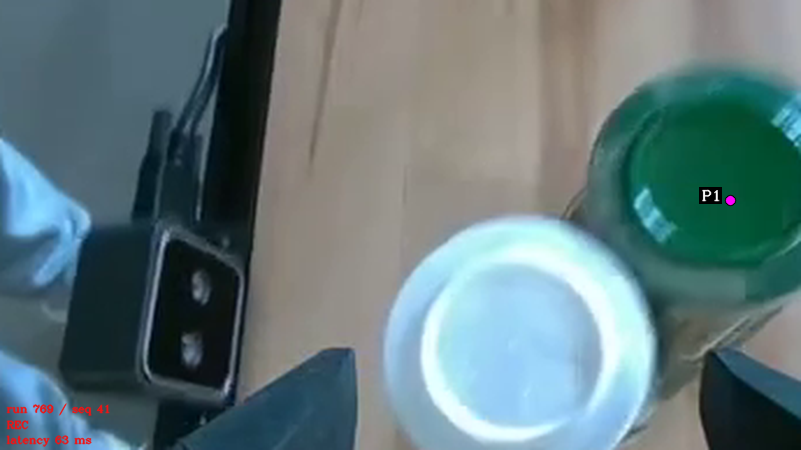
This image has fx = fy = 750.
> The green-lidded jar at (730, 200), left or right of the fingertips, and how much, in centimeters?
right 3.4 centimetres
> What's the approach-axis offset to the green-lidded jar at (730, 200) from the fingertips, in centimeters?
about 2.6 centimetres
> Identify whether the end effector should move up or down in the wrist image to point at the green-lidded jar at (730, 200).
up
